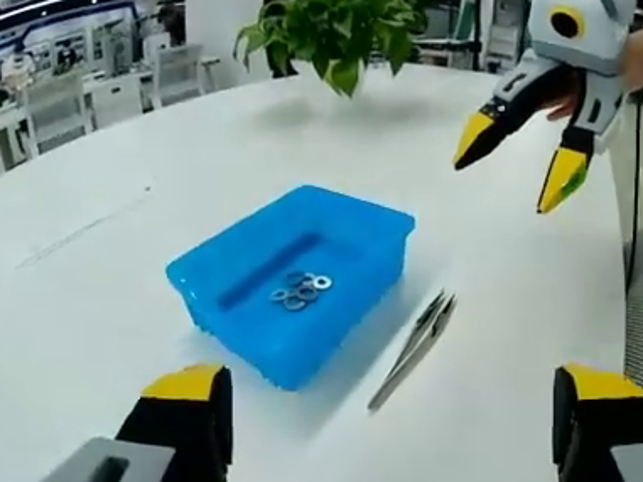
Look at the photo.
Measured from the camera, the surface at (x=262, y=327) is 26.3 cm away.
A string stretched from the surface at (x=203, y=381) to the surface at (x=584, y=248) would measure 38.1 cm.
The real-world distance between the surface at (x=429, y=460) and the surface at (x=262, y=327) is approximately 15.1 cm.
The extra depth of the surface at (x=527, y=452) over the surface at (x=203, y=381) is 5.7 cm.
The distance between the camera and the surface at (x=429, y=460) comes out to 16.7 cm.
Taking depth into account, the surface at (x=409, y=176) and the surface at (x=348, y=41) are 33.5 cm apart.
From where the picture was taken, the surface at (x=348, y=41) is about 61.5 cm away.
